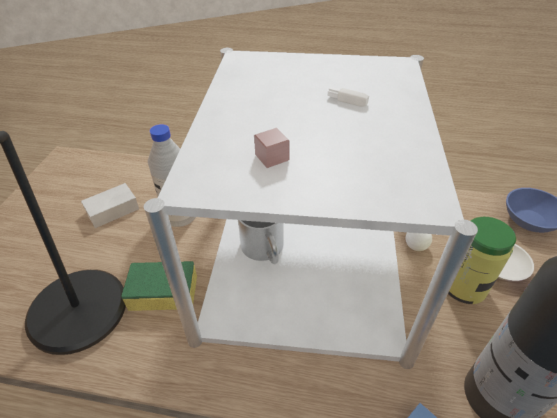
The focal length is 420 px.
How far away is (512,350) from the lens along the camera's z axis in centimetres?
43.4

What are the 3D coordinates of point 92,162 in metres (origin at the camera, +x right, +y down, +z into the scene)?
(-0.401, -0.100, 0.903)

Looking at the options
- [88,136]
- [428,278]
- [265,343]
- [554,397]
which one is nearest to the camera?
[554,397]

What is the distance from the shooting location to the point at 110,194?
78.4cm

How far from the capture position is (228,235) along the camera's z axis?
73.0 centimetres

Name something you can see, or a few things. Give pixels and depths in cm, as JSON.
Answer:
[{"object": "jar", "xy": [483, 260], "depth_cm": 56.6}, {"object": "plug", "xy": [349, 96], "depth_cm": 53.7}, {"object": "bowl", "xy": [532, 209], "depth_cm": 77.9}, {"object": "sponge", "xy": [154, 286], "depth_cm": 62.3}]

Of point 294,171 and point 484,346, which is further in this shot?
point 484,346

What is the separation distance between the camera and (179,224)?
76.1 cm

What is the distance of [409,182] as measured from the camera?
0.43 metres

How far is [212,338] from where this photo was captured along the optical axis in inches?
23.26

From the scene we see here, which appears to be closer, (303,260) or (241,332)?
(241,332)

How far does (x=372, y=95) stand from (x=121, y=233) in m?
0.49

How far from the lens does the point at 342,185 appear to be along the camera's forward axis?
16.94 inches

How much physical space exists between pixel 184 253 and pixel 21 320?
260mm

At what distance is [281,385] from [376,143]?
1.102 ft

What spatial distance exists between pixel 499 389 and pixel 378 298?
20.2 cm

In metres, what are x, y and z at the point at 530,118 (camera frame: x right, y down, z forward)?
(1.424, -0.513, 2.356)

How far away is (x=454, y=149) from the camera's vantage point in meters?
2.15
